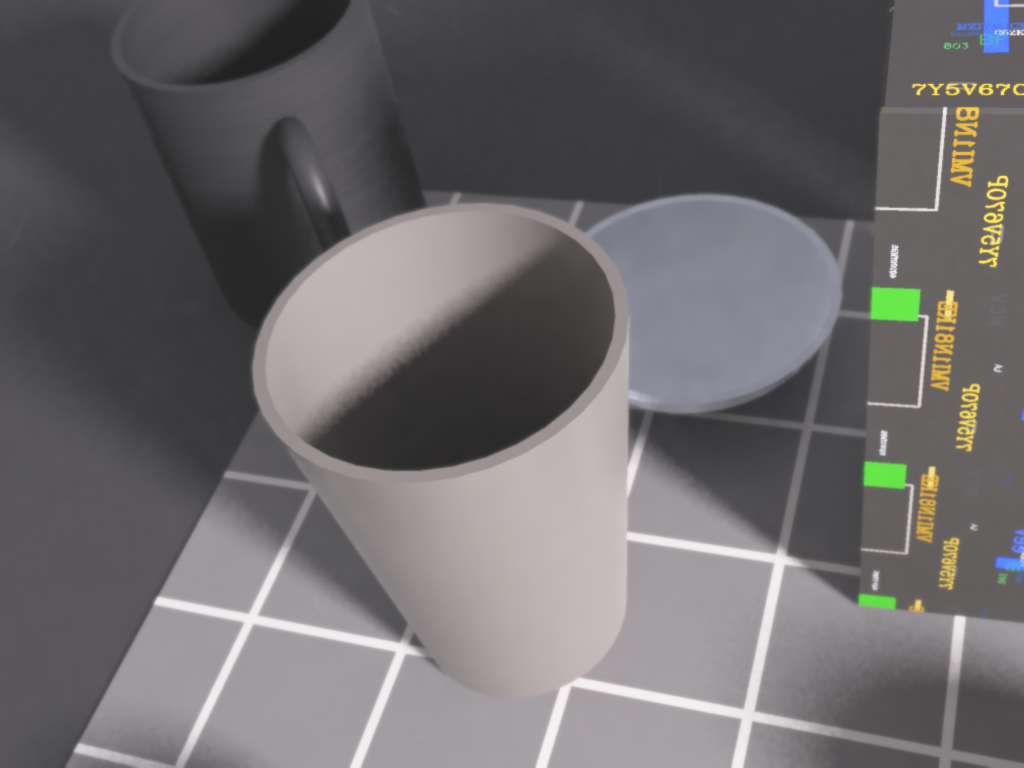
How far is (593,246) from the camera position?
30.0cm

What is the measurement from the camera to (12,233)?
0.535 meters

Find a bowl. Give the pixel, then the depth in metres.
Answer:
(718, 298), 0.434 metres

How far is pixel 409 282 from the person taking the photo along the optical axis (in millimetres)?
328

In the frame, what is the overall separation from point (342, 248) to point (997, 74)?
15.3 cm

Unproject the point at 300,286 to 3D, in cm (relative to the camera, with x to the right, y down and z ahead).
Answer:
(-5.0, -2.3, 30.8)

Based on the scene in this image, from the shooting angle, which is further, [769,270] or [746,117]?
[746,117]

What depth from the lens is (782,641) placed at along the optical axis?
1.150 feet

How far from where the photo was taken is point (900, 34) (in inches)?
9.70

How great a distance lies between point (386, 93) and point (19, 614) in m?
0.201

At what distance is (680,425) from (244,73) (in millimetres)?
203

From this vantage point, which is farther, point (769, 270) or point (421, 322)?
point (769, 270)

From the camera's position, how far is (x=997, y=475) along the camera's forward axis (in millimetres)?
300

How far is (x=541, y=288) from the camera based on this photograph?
0.324 meters

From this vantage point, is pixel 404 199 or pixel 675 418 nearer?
pixel 675 418

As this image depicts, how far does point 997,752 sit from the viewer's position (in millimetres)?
321

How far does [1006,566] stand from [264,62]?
0.989 ft

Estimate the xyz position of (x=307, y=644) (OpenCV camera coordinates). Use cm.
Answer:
(-5.9, 7.5, 37.6)
